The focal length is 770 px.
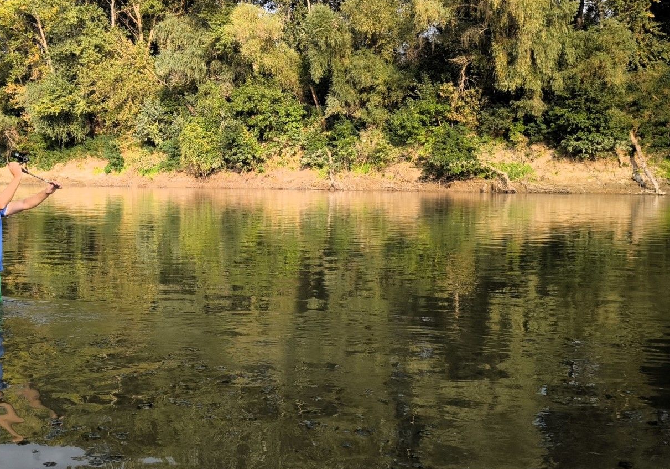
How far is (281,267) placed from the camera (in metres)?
15.4

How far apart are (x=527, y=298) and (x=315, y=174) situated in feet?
119

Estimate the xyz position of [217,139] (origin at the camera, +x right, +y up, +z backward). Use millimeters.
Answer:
(-7706, 6174, -49886)

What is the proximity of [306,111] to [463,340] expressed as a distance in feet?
138

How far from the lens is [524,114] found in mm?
45090

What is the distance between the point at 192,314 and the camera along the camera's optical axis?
10.8m

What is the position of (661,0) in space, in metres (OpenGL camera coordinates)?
(20.40, 14.64, -49.38)

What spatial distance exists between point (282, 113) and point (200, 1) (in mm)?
13844

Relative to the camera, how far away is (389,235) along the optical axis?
21.5 m

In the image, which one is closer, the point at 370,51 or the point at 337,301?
the point at 337,301

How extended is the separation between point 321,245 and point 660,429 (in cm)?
1308

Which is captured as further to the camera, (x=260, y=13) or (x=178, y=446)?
(x=260, y=13)

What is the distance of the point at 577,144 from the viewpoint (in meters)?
42.9

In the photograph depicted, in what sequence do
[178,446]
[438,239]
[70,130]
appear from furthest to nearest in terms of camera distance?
[70,130], [438,239], [178,446]

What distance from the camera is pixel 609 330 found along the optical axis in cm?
1027

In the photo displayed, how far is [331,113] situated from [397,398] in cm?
4214

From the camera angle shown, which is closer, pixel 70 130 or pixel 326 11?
pixel 326 11

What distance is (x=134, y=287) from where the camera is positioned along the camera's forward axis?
1299 cm

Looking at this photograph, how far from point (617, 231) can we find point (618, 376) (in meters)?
15.6

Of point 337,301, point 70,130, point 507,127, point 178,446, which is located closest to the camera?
point 178,446

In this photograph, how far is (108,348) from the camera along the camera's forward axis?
28.7 ft

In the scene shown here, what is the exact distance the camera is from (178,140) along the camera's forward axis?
51632 mm

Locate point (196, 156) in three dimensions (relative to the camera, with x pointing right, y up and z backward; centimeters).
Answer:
(-900, 507, -4957)
